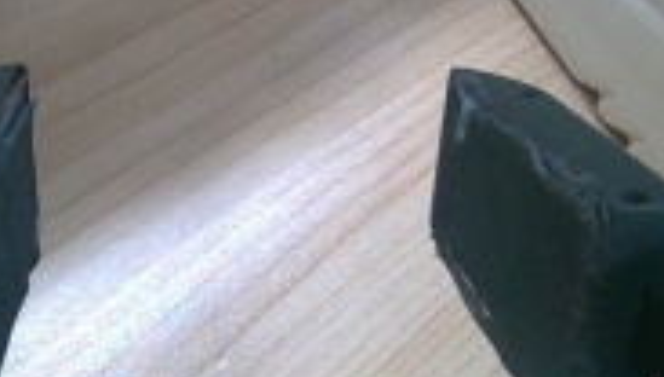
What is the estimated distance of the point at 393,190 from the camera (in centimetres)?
20.2

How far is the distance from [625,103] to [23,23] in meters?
0.164

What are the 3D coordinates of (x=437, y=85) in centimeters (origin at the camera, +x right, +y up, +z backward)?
(2.8, 2.9, -22.6)

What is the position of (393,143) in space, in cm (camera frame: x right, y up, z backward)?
(1.5, 1.2, -21.0)

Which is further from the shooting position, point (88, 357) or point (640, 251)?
point (88, 357)

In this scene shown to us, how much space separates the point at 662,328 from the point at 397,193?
119 mm

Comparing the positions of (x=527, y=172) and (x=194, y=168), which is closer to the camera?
(x=527, y=172)

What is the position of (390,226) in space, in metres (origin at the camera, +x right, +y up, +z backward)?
(0.013, -0.009, -0.196)

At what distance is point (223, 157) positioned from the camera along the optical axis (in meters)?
0.188

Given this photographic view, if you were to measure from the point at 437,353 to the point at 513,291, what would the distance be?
8.7 cm

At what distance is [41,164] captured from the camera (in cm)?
16.9

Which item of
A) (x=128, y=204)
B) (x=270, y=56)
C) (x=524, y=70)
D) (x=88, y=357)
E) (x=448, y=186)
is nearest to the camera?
(x=448, y=186)

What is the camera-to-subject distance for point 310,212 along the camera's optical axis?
0.621 feet

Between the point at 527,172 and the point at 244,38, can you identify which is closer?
the point at 527,172

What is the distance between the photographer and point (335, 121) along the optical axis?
20.7cm

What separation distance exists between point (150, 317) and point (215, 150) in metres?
0.046

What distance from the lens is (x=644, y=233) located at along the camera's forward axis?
0.271 ft

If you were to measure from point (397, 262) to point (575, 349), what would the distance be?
0.337 ft

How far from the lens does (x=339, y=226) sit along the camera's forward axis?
0.624 feet

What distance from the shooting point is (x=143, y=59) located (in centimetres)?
19.5

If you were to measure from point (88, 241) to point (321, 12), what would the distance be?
0.100 meters

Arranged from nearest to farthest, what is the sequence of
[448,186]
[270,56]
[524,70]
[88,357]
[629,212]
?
[629,212] < [448,186] < [88,357] < [270,56] < [524,70]

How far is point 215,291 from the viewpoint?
0.557 ft
